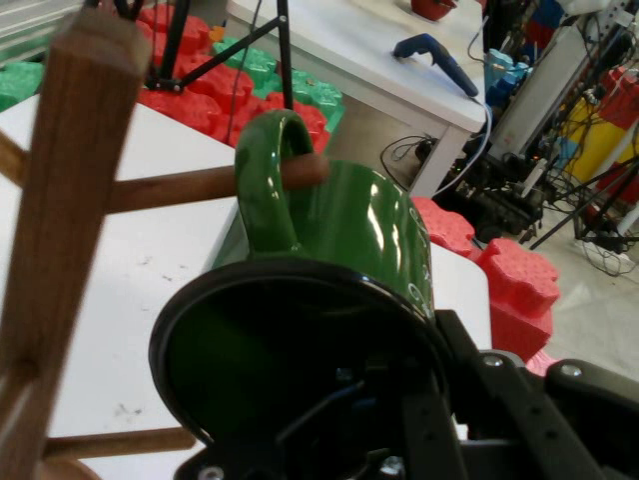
Depth estimate for point (109, 241), please. In cm, please.
Answer:
58.0
Depth estimate for point (73, 415), please. In cm, please.
Answer:
42.9
Depth estimate for point (337, 119), please. In cm, please.
Answer:
124.2
Depth estimate for point (500, 319), please. In cm, please.
Answer:
94.3
